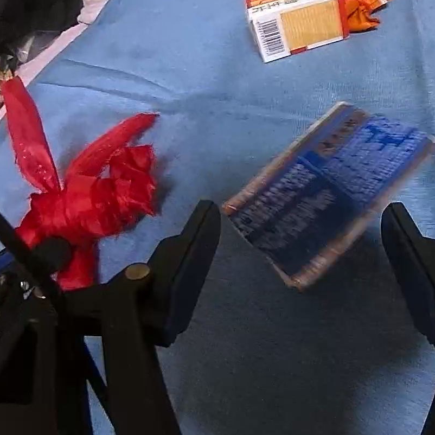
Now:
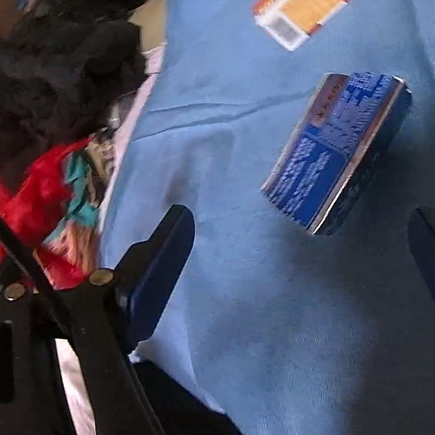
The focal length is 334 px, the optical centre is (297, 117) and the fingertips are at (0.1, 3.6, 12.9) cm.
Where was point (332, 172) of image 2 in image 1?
[336, 217]
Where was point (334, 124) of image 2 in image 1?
[346, 162]
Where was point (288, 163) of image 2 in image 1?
[270, 187]
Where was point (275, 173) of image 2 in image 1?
[248, 194]
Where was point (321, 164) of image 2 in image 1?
[322, 202]
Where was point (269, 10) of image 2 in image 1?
[265, 9]
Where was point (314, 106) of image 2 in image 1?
[317, 132]
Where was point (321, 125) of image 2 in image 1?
[327, 156]
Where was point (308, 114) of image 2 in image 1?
[307, 139]
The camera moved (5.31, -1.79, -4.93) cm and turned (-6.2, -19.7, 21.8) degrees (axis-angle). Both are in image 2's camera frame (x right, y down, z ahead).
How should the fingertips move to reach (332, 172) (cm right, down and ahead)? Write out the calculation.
In image 1: (336, 217)
Lens distortion: small
Without the rotation = (336, 217) rotated by (6.2, 19.7, -21.8) degrees = (490, 142)
Shift in x = 490 - 332 = 158 px
Pixels from centre = 490 - 297 = 193 px
Depth = (focal length * move right - pixels from centre * move ahead) / shift = (334 * 5.31 - 193 * (-4.93)) / 158 = (1773.54 - (-951.49)) / 158 = 2725.03 / 158 = 17.2 cm
Right of the camera = (x - centre x) * depth / focal length = (332 - 297) * 17.2 / 334 = 1.8 cm
Down from the camera = (y - centre y) * depth / focal length = (172 - 117) * 17.2 / 334 = 2.8 cm
From the fingertips = (right, down, depth) - fingertips = (1.8, 2.8, 17.2) - (0.1, 3.6, 12.9) = (1.7, -0.8, 4.3) cm
If I closed now, would that point be between the fingertips? no
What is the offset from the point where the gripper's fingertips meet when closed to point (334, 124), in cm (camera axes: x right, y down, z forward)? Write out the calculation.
In image 1: (346, 162)
Lens distortion: small
Without the rotation = (346, 162) rotated by (6.2, 19.7, -21.8) degrees = (480, 82)
Shift in x = 480 - 334 = 146 px
Pixels from centre = 480 - 297 = 183 px
Depth = (focal length * move right - pixels from centre * move ahead) / shift = (334 * 5.31 - 183 * (-4.93)) / 146 = (1773.54 - (-902.19)) / 146 = 2675.73 / 146 = 18.3 cm
Right of the camera = (x - centre x) * depth / focal length = (334 - 297) * 18.3 / 334 = 2.0 cm
Down from the camera = (y - centre y) * depth / focal length = (124 - 117) * 18.3 / 334 = 0.4 cm
From the fingertips = (right, down, depth) - fingertips = (2.0, 0.4, 18.3) - (0.1, 3.6, 12.9) = (1.9, -3.2, 5.4) cm
If I closed now, would that point be between the fingertips? no
